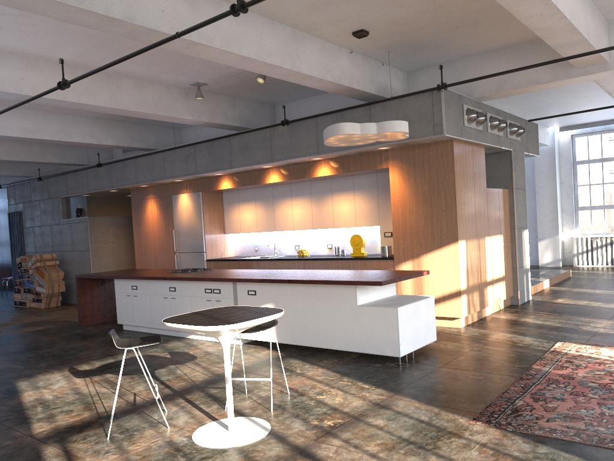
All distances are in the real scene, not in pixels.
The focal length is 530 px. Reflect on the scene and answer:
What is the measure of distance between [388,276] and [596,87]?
6984 millimetres

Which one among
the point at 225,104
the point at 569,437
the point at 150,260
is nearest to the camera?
the point at 569,437

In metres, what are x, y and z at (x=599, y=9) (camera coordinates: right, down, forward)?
(3.21, -2.76, 6.31)

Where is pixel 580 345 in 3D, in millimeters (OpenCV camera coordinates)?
(2943, 1212, 6235)

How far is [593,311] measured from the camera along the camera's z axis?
837cm

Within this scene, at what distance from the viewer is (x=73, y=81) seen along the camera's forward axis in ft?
18.6

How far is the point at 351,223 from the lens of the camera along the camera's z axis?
9369 mm

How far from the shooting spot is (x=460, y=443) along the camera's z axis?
149 inches

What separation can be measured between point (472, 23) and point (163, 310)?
6079 mm

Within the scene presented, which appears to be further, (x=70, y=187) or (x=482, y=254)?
(x=70, y=187)

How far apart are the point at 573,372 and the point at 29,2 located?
19.0 feet

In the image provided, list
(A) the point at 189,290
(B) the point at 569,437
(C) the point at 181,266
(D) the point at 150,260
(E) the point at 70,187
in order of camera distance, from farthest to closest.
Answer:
(E) the point at 70,187, (D) the point at 150,260, (C) the point at 181,266, (A) the point at 189,290, (B) the point at 569,437

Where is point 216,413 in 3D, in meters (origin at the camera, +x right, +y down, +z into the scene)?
(-1.01, 1.52, 4.71)

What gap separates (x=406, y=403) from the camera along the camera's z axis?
15.4 ft

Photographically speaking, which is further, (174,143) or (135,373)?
(174,143)

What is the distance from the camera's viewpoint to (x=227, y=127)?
31.4ft

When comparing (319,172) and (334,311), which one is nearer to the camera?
(334,311)

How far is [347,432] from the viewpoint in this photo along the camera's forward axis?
411cm

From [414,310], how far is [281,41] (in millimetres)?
3467

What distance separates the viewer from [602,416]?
410 cm

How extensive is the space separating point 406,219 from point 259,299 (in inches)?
101

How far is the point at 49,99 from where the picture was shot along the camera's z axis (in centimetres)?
695

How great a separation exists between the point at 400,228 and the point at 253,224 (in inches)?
148
